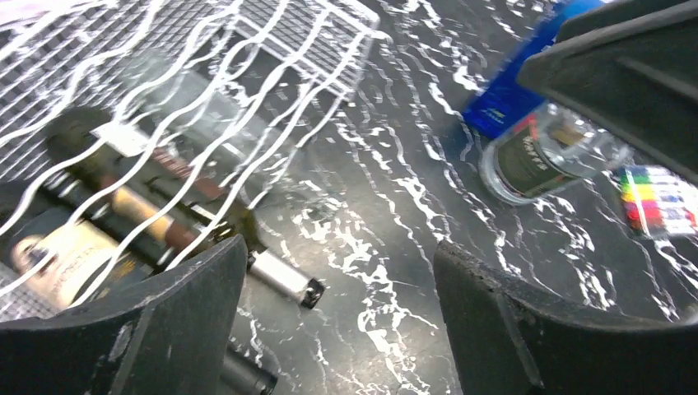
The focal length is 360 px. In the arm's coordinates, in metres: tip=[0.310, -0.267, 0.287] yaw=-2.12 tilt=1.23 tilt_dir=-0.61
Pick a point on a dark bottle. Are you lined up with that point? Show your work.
Dark bottle: pixel (73, 131)
Spot straight below the gripper: (302, 295)
Gap right in the image: about -0.238 m
Gap up in the image: about 0.153 m
Image right, in the arm's axes = (cos(yaw), sin(yaw)) = (cos(-2.12), sin(-2.12)) = (-0.522, -0.853)
Image up, in the arm's axes = (-sin(yaw), cos(yaw)) = (0.853, -0.522)
Move = gap right * image right + gap up * image up = -0.238 * (-0.522, -0.853) + 0.153 * (0.853, -0.522) = (0.255, 0.123) m
New position = tip + move = (0.310, -0.267) + (0.255, 0.123) = (0.565, -0.144) m
Distance to move = sqrt(0.255^2 + 0.123^2) = 0.283 m
Lined up (within 0.02 m)? 0.283 >= 0.02, so no
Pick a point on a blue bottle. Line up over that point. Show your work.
Blue bottle: pixel (498, 109)
Spot straight below the gripper: (302, 295)
Gap right in the image: about 0.233 m
Gap up in the image: about 0.223 m
Image right, in the arm's axes = (cos(yaw), sin(yaw)) = (cos(-2.12), sin(-2.12)) = (-0.522, -0.853)
Image up, in the arm's axes = (-sin(yaw), cos(yaw)) = (0.853, -0.522)
Move = gap right * image right + gap up * image up = 0.233 * (-0.522, -0.853) + 0.223 * (0.853, -0.522) = (0.069, -0.315) m
New position = tip + move = (0.310, -0.267) + (0.069, -0.315) = (0.379, -0.582) m
Distance to move = sqrt(0.069^2 + (-0.315)^2) = 0.322 m
Lined up before the move (within 0.02 m)? 0.322 >= 0.02, so no
